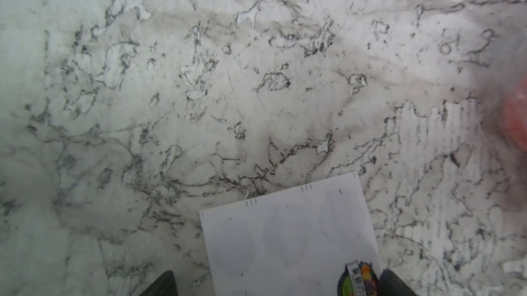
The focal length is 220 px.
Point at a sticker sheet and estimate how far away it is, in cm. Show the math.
Pixel: (290, 242)
Edges: (215, 292), (378, 260)
Size in the image = √((378 - 215)² + (292 - 260)²) = 166 px
Real size ≈ 6.8 cm
Distance = focal length × real size / size in the image = 220 × 6.8 / 166 = 9.0 cm
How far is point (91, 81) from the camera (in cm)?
10.1
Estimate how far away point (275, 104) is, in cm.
9.9
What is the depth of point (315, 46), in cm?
10.1
